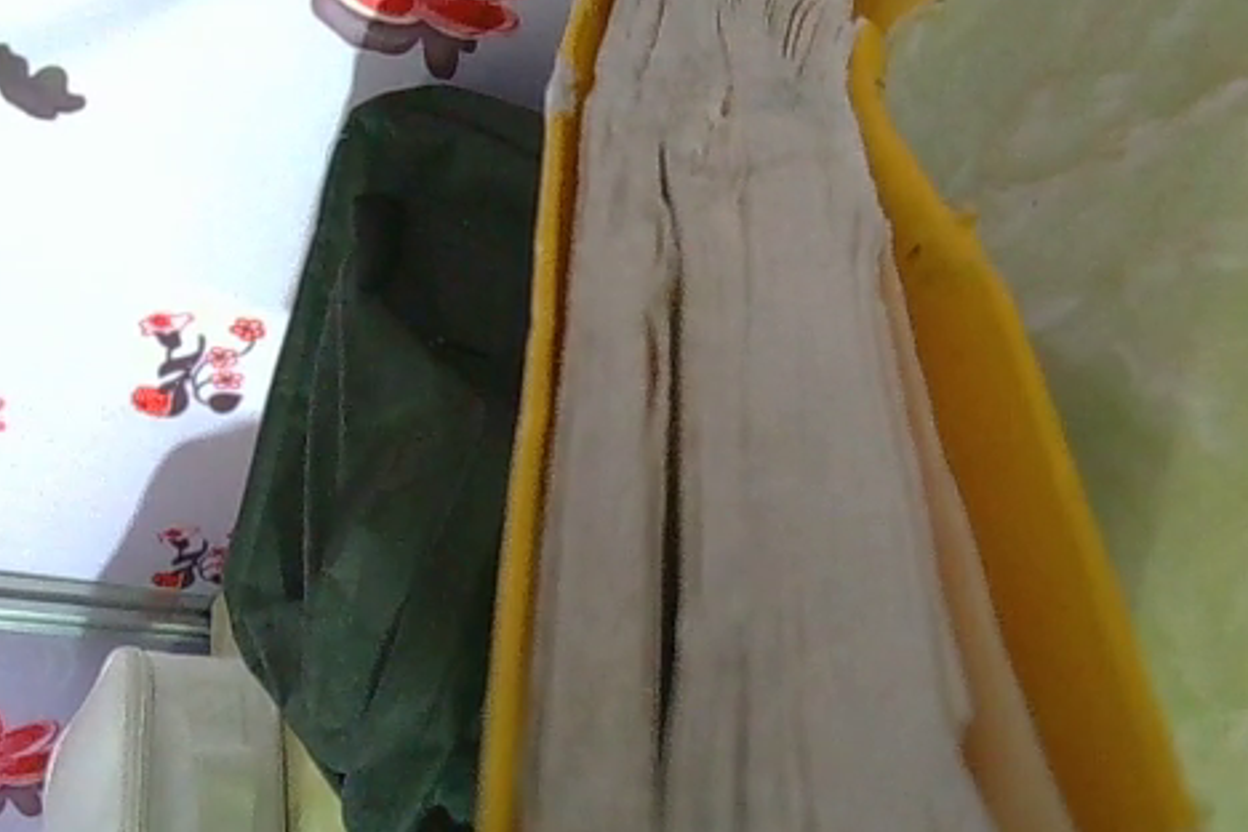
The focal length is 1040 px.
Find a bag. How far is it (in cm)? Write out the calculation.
Position in the image: (372, 516)
Edges: (339, 797), (415, 91)
Size in pixels = sqrt((415 - 339)^2 + (797 - 91)^2) = 710 px
Actual size: about 28.5 cm
Depth = focal length * actual size / size in pixels = 1040 * 28.5 / 710 = 41.7 cm
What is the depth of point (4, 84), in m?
0.457
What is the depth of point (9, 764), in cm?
74.9
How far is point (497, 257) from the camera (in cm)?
37.5
